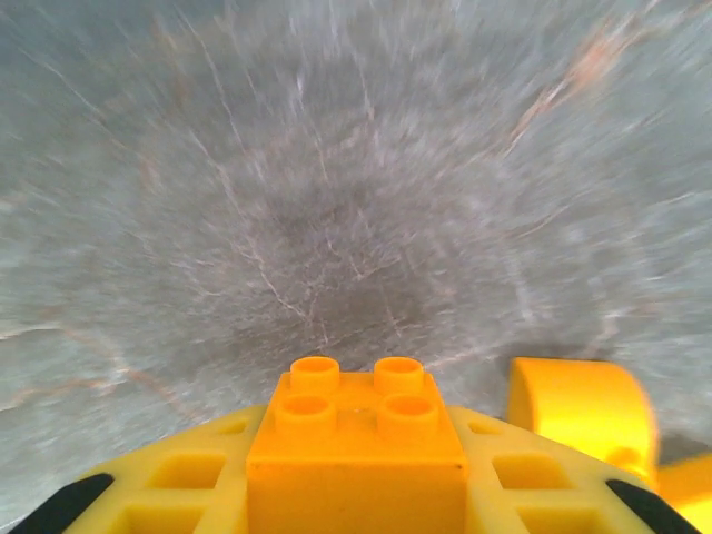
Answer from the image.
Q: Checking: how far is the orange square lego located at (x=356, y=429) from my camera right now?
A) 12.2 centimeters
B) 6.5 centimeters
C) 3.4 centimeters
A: B)
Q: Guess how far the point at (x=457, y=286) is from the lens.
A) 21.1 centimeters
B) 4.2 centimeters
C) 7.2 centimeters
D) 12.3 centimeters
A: D)
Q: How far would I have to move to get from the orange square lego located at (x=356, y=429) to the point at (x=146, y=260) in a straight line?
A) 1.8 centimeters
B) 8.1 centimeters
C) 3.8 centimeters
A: B)
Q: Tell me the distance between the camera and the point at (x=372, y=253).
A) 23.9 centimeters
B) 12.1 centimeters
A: B)
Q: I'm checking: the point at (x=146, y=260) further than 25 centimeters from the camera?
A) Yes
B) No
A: B)
